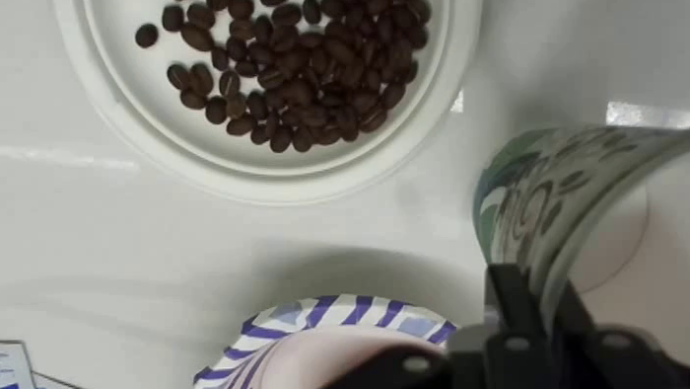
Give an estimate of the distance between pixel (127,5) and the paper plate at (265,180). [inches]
3.2
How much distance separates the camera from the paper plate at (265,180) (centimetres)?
29.9
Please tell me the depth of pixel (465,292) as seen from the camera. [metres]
0.310
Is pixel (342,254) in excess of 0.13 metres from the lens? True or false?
true
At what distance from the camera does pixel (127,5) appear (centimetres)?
27.7
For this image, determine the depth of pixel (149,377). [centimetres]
34.5
